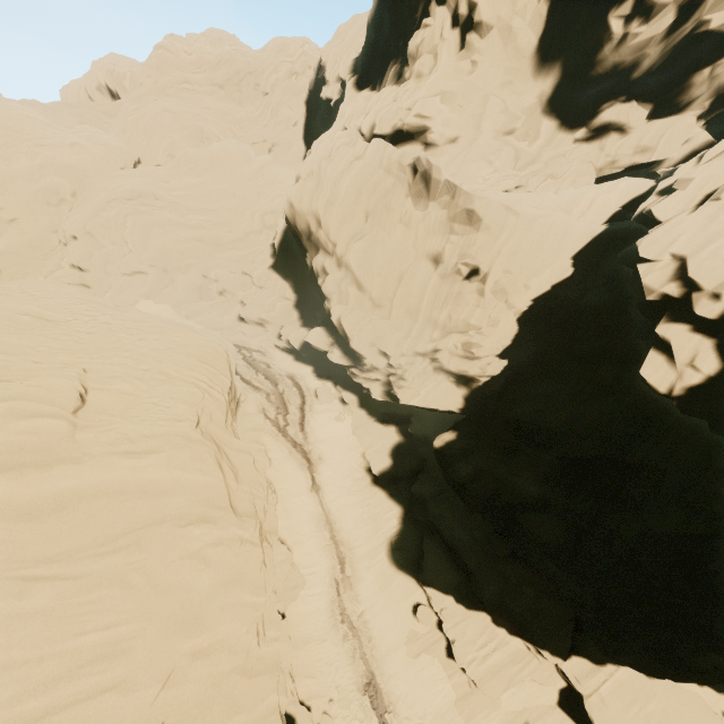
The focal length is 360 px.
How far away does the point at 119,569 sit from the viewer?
10.2 m

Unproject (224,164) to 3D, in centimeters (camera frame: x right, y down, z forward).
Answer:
(-1444, -2074, 3803)

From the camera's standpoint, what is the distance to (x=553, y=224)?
18109 mm

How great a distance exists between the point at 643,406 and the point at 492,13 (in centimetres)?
2154

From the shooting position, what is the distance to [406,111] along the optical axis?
20.8 m

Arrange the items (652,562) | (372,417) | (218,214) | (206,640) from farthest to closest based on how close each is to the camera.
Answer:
1. (218,214)
2. (372,417)
3. (652,562)
4. (206,640)

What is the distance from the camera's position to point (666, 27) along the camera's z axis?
65.5ft

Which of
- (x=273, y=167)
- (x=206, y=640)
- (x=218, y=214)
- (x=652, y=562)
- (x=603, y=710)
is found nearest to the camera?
(x=206, y=640)

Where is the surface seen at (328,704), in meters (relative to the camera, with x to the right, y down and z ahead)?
(-1.57, 16.10, 17.03)

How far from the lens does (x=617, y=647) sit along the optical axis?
49.5 feet

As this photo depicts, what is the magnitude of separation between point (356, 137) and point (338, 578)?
1043 inches

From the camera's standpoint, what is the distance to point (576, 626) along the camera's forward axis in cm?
1825

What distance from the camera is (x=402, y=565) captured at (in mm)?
21266

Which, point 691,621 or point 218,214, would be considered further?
point 218,214

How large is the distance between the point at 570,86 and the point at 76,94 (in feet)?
209

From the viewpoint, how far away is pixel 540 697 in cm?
1772

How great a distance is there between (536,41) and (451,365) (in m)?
19.4

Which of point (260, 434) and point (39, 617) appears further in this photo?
point (260, 434)

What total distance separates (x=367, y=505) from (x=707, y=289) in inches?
801

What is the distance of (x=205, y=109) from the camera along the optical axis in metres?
43.3

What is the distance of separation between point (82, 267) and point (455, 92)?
34028 mm

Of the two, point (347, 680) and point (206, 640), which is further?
point (347, 680)

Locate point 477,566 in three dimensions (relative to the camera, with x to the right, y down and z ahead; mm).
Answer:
(6546, 11528, 20438)
